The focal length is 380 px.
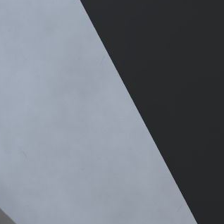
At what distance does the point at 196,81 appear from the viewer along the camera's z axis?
35.3 cm

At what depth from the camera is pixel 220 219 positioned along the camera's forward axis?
374 mm

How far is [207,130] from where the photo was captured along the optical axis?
36.0cm

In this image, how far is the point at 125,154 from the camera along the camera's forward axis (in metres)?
0.38

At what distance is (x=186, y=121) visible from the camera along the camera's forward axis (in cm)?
36.3

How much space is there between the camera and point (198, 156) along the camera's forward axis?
14.43 inches

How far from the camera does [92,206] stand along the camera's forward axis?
401 millimetres

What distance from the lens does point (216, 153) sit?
36.2 cm
